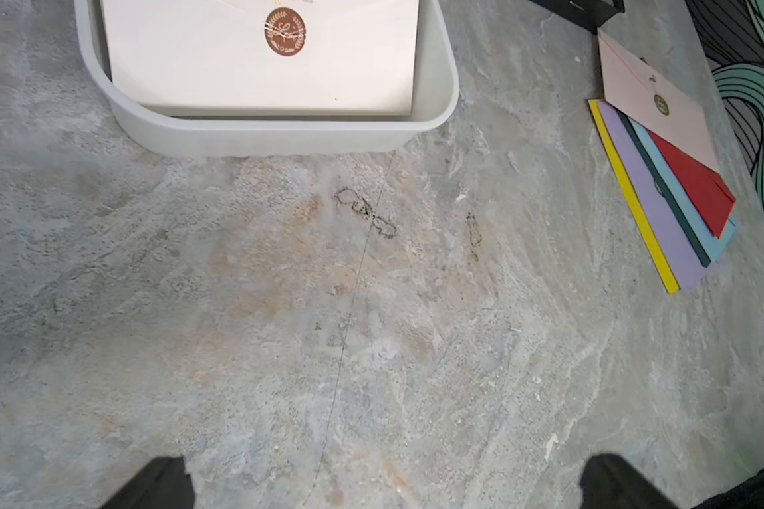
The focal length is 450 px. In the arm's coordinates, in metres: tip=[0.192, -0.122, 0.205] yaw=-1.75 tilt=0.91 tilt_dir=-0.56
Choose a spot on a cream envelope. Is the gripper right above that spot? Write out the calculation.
Cream envelope: at (253, 18)
Where the gripper would land: (240, 424)
Gap right in the picture ~ -0.025 m (measured parallel to the ground, though from here the point appears right of the landing spot)
Gap up in the picture ~ 0.232 m
Picture right, in the arm's axes = (cos(yaw), sin(yaw)) = (cos(-1.75), sin(-1.75)) = (-0.178, -0.984)
Picture up, in the arm's axes = (-sin(yaw), cos(yaw)) = (0.984, -0.178)
Move = gap right * picture right + gap up * picture up = -0.025 * (-0.178, -0.984) + 0.232 * (0.984, -0.178) = (0.233, -0.017) m
Target = tip + move = (0.192, -0.122) + (0.233, -0.017) = (0.425, -0.139) m
Distance to move = sqrt(0.233**2 + (-0.017)**2) = 0.234 m
Lined up (within 0.02 m)? 0.234 >= 0.02, so no
